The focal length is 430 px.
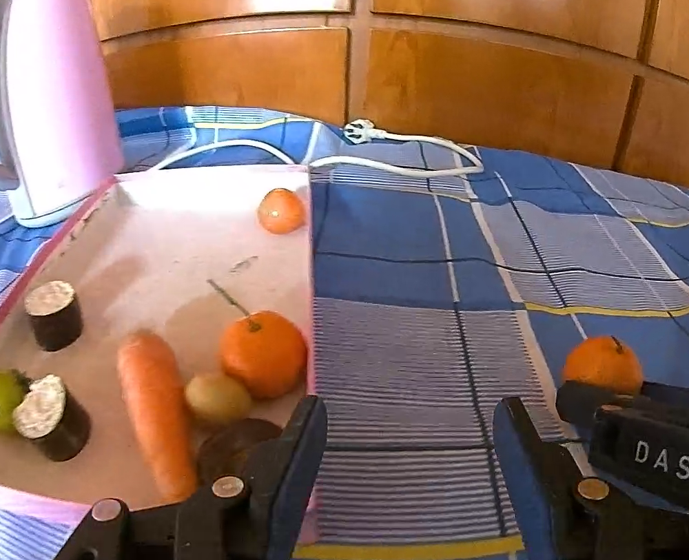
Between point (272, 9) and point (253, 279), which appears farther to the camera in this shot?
point (272, 9)

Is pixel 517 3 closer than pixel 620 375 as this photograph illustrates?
No

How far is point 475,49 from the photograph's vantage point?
0.449m

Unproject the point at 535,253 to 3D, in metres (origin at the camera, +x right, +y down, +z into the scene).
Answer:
(0.149, -0.021, 0.308)

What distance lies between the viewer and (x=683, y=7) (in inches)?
13.84

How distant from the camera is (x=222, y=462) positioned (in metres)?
0.136

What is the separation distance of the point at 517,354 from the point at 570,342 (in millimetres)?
39

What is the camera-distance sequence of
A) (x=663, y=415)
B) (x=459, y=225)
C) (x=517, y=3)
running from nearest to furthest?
(x=663, y=415) < (x=459, y=225) < (x=517, y=3)

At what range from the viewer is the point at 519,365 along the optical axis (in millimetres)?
211

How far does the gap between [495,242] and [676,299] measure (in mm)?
160

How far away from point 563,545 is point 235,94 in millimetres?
558

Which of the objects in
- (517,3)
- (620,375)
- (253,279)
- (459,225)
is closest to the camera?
(620,375)

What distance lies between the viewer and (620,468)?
0.089 m

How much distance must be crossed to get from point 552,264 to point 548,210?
100mm

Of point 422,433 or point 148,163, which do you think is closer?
point 422,433

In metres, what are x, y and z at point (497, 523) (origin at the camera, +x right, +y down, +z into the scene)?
(0.056, 0.094, 0.135)

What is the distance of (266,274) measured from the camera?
0.889 feet

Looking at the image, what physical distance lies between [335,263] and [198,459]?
0.174 metres

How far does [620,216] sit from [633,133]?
222mm

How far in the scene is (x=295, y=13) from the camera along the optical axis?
0.440 meters

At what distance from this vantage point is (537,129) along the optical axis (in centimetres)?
50.0

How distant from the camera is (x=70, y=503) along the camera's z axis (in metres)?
0.111

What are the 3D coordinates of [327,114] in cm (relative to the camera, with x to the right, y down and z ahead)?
(-2.6, -21.1, 51.4)
